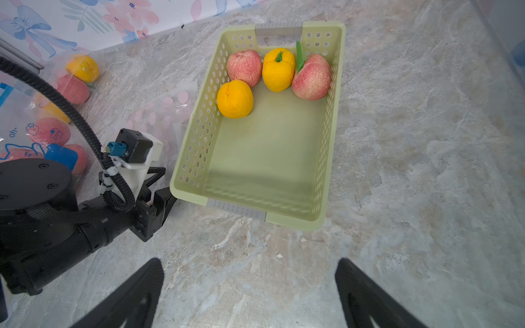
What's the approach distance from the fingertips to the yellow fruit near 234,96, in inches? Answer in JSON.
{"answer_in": 10.9}
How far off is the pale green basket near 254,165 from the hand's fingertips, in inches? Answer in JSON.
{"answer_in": 9.8}
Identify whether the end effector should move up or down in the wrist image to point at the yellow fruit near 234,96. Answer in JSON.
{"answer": "up"}
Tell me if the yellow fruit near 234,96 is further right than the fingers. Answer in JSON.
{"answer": false}
